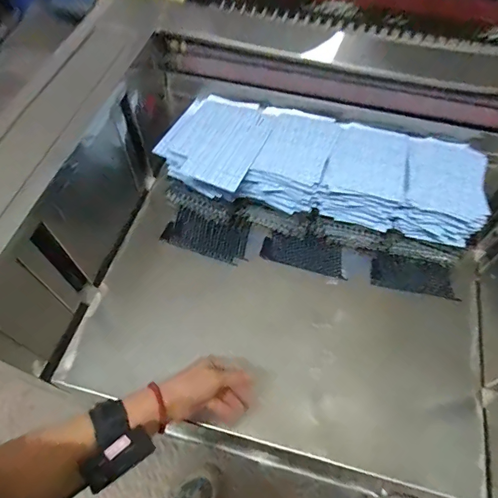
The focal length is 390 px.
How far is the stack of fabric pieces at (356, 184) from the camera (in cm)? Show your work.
Edges: (376, 128), (353, 223)
Physical span ≈ 19.1 cm
Span in pixels = √((376 − 353)² + (223 − 128)²) = 98 px
Depth = focal length × physical span / span in pixels = 390 × 19.1 / 98 = 76.0 cm
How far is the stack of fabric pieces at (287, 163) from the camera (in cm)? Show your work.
Edges: (320, 117), (286, 212)
Physical span ≈ 20.3 cm
Span in pixels = √((320 − 286)² + (212 − 117)²) = 101 px
Depth = focal length × physical span / span in pixels = 390 × 20.3 / 101 = 78.4 cm
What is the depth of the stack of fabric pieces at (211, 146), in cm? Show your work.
Edges: (254, 103), (203, 193)
Physical span ≈ 21.1 cm
Span in pixels = √((254 − 203)² + (193 − 103)²) = 103 px
Depth = focal length × physical span / span in pixels = 390 × 21.1 / 103 = 79.9 cm
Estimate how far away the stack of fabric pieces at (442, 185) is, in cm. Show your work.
Edges: (455, 143), (437, 243)
Physical span ≈ 19.4 cm
Span in pixels = √((455 − 437)² + (243 − 143)²) = 102 px
Depth = focal length × physical span / span in pixels = 390 × 19.4 / 102 = 74.2 cm
